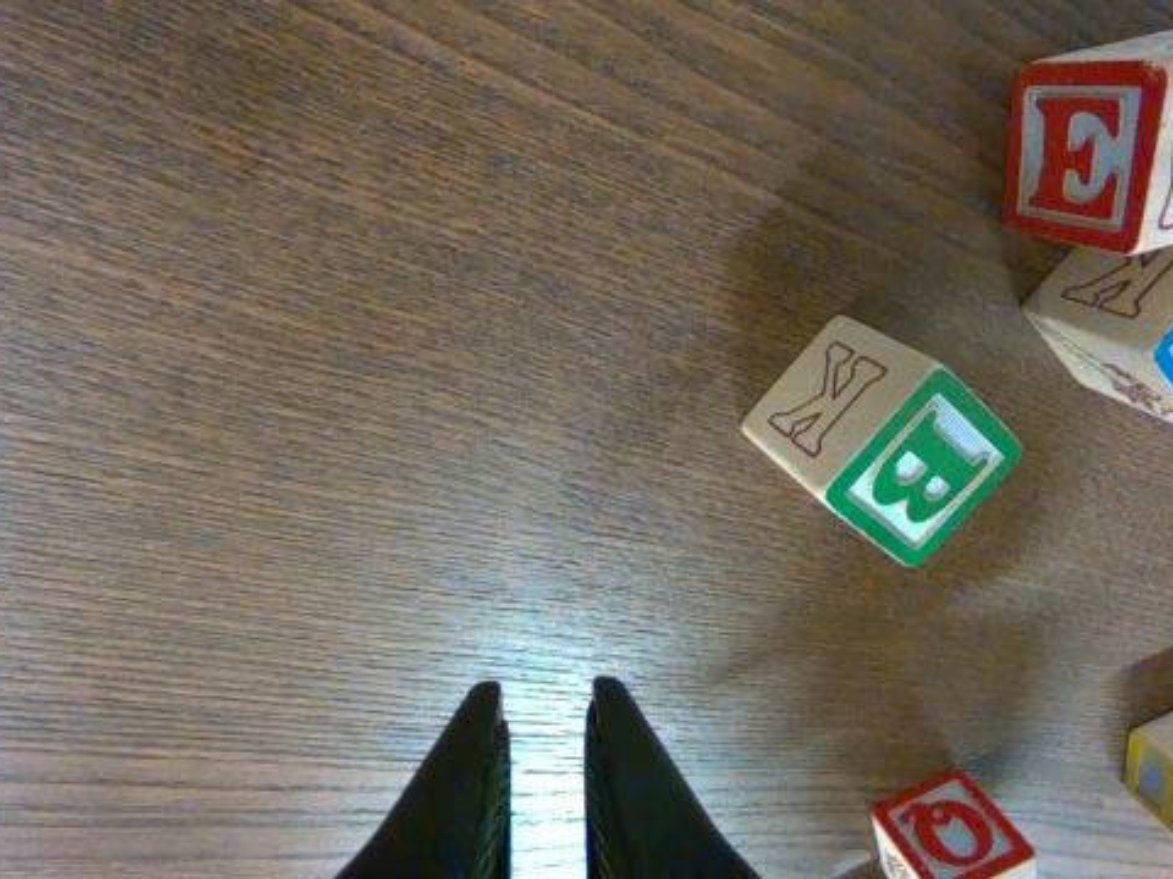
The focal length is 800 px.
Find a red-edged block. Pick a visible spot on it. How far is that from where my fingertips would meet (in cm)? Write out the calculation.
Where the fingertips would meet: pixel (546, 721), depth: about 9.5 cm
Red-edged block: pixel (946, 833), depth: about 21.5 cm
Ahead = object depth - fingertip depth = 21.5 - 9.5 = 12.0 cm
Right of the fingertips: about 10.8 cm
Down from the fingertips: about 7.4 cm
Distance = sqrt(ahead^2 + right^2 + down^2) = sqrt(12.0^2 + 10.8^2 + 7.4^2) = 17.8 cm
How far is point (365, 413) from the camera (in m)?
0.14
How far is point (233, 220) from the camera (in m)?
0.12
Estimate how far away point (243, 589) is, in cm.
14.8
